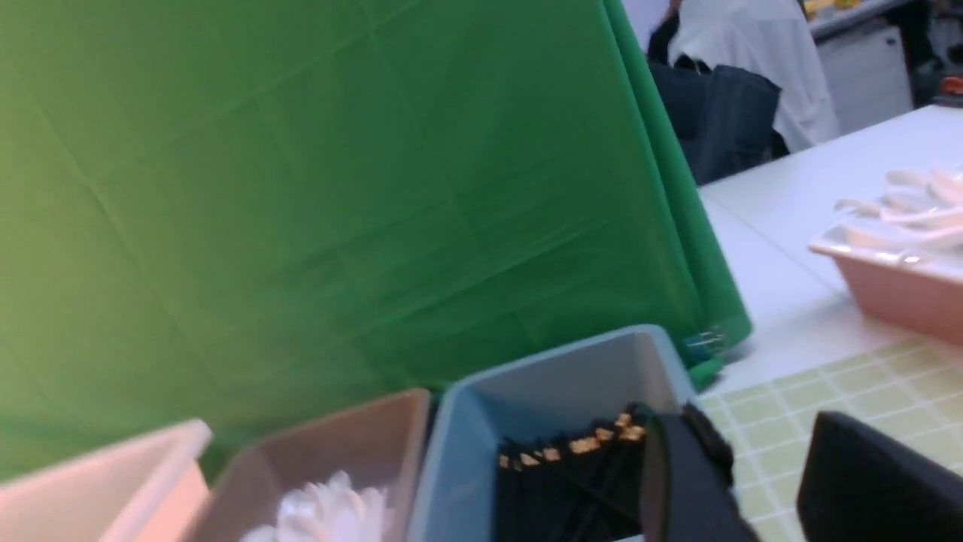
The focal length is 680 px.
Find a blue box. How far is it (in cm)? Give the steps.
Pixel: (539, 396)
Endpoints: (415, 502), (663, 330)
Span in pixels = √((663 − 415)² + (502 − 330)²) = 302 px
Real span ≈ 27.9 cm
Depth = focal length × real span ÷ span in pixels = 680 × 27.9 ÷ 302 = 62.8 cm
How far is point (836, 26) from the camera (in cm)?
256.9
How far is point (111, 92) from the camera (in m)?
0.644
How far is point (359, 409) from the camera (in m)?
0.739
